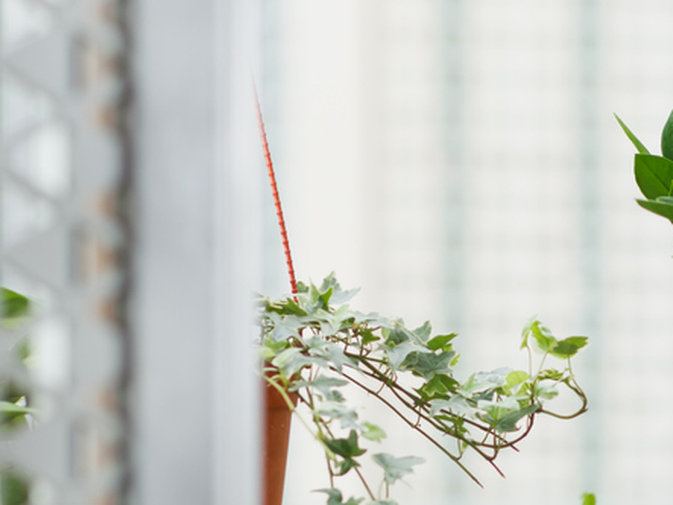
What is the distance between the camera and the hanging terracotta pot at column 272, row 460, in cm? 128.5 centimetres.
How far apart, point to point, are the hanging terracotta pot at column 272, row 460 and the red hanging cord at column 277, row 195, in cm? 14.0 centimetres.
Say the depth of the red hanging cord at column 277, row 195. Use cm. 129.6 centimetres.
